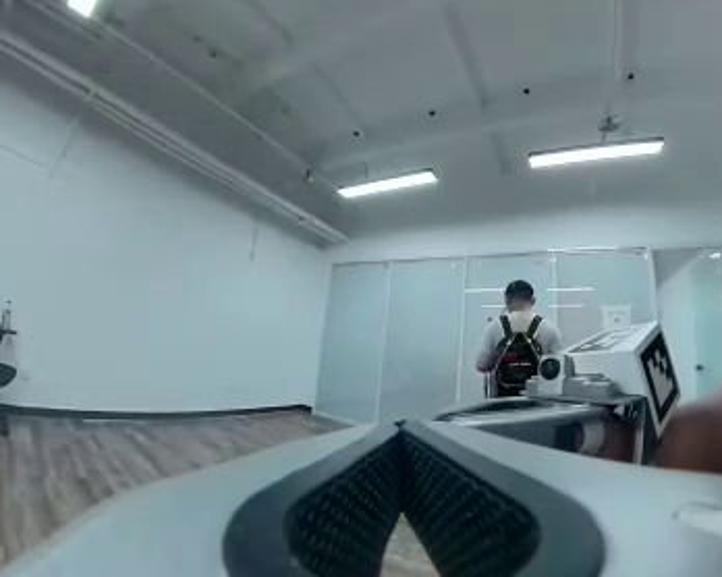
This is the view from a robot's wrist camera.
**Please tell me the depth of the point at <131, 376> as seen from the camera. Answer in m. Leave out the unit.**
2.87

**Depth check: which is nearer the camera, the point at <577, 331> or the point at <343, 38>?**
point at <343, 38>

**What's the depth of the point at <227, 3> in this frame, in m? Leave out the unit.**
2.18

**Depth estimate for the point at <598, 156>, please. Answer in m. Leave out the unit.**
2.23

